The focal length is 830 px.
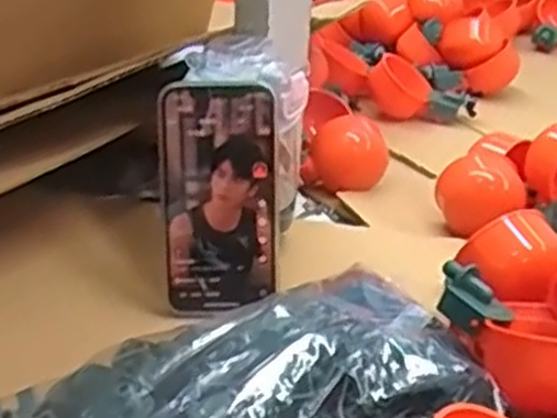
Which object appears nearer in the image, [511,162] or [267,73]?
[267,73]

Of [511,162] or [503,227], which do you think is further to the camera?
[511,162]

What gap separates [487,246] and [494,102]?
0.394m

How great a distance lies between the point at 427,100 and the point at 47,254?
0.417 metres

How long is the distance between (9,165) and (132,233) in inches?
4.56

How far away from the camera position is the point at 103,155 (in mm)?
606

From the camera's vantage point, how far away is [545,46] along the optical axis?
104.0 cm

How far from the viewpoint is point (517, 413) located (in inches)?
16.02

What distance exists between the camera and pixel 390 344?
409 mm

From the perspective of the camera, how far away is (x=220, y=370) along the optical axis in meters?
0.394

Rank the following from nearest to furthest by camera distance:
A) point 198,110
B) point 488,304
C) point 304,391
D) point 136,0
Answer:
point 304,391, point 488,304, point 198,110, point 136,0

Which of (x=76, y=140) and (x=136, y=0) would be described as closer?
(x=76, y=140)

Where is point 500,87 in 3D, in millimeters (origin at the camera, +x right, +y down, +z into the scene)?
(231, -127, 880)

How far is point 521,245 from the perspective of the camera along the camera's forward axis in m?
0.476

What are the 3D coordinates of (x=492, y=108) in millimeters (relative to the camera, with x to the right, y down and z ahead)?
(210, -99, 828)

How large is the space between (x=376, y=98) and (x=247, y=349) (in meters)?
0.476

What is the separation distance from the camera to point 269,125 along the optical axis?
0.517 m

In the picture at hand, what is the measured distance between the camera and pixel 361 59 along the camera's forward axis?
0.909 meters

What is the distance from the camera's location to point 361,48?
0.936 metres

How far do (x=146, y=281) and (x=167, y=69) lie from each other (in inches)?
6.56

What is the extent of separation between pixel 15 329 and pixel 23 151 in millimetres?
142

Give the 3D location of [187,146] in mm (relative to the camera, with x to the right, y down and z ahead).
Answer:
(-57, -39, 512)

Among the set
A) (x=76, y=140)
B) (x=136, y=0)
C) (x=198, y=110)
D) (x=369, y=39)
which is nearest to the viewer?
(x=198, y=110)
